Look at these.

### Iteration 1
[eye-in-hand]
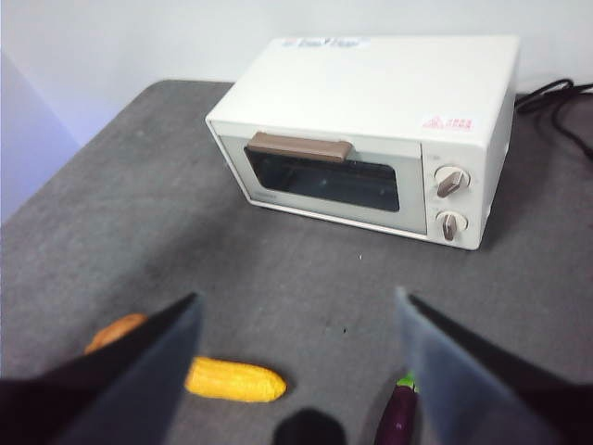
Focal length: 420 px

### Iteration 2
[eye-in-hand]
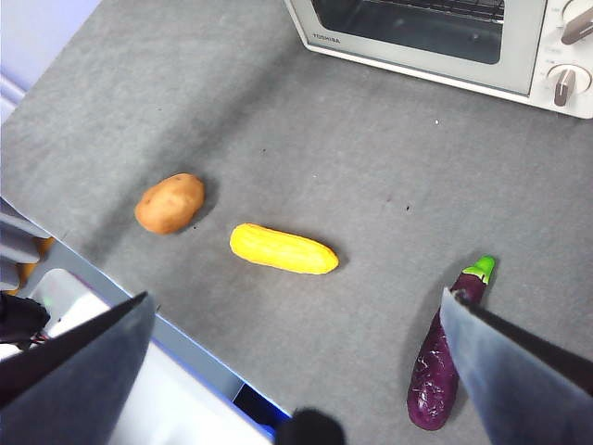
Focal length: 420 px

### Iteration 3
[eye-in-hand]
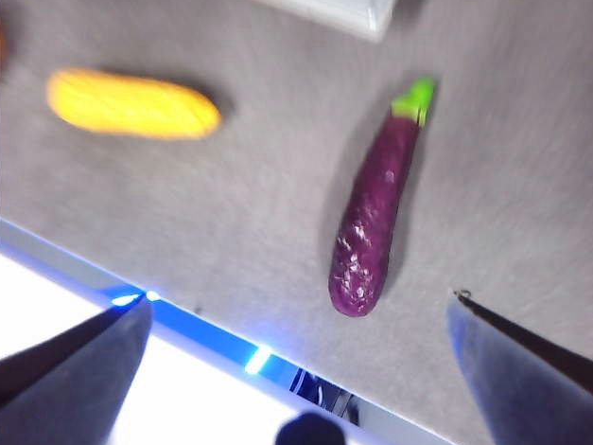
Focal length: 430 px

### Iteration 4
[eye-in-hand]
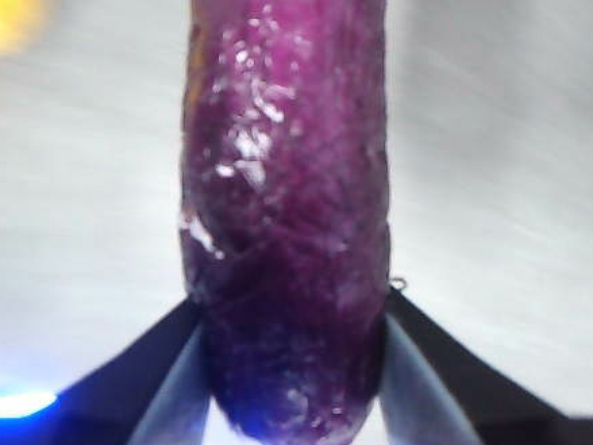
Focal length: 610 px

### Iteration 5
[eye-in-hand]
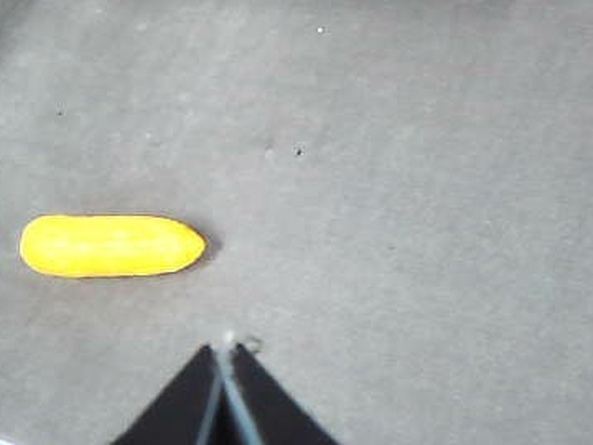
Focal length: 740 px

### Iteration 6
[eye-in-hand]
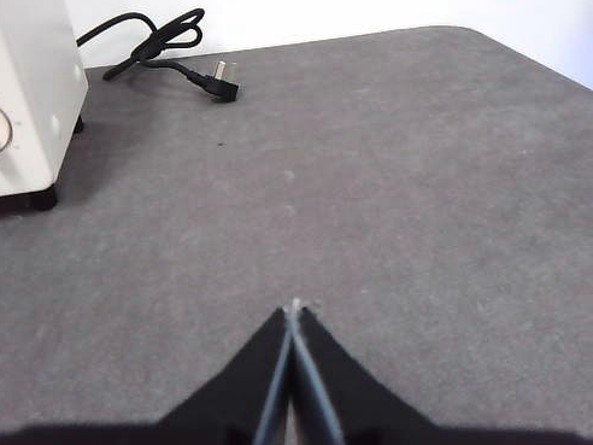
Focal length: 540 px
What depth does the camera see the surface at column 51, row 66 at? 421 mm.
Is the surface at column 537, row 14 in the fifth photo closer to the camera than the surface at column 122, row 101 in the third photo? No.
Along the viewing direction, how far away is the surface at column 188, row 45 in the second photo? 704 mm.
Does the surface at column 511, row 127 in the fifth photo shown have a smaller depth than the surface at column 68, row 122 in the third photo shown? No.
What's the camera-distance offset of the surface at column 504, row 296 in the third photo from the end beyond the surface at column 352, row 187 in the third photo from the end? 113 mm.
